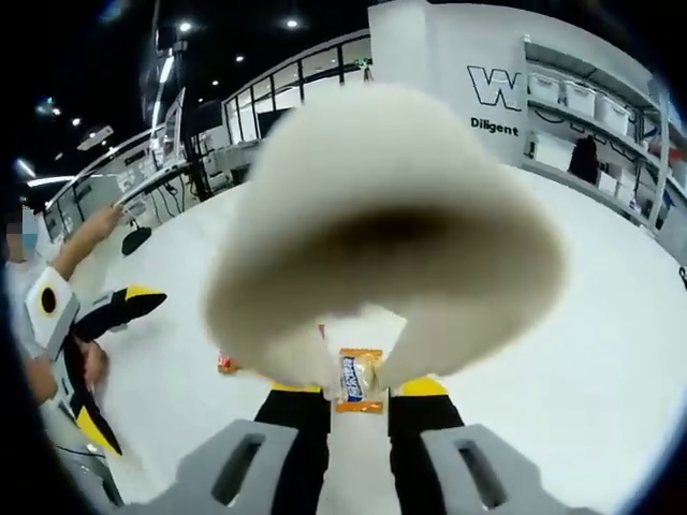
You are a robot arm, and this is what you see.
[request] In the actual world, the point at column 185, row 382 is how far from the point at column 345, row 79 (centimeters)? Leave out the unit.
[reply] 396.0
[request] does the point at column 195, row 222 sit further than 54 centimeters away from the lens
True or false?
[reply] False
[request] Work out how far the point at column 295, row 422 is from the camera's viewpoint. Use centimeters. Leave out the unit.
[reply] 6.2
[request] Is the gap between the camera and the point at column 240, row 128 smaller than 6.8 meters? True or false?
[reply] True
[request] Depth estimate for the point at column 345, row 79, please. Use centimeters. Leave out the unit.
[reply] 263.8
